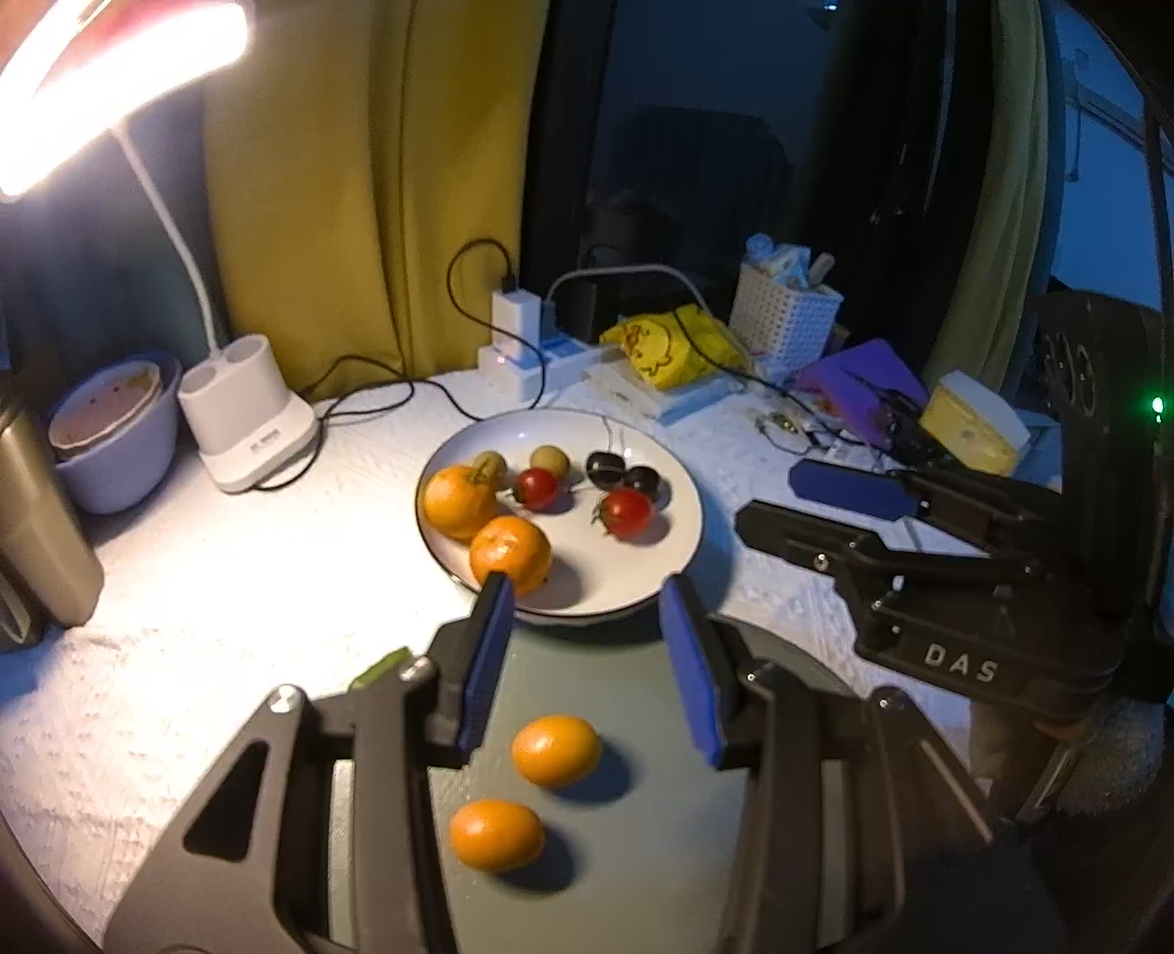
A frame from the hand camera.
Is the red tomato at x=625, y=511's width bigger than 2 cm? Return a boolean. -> true
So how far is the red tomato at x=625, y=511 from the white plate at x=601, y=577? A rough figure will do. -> 4 cm
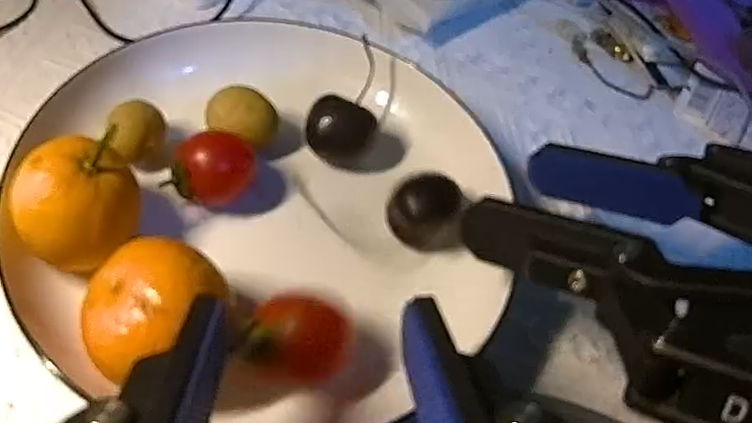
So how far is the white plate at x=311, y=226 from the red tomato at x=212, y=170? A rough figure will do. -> 4 cm
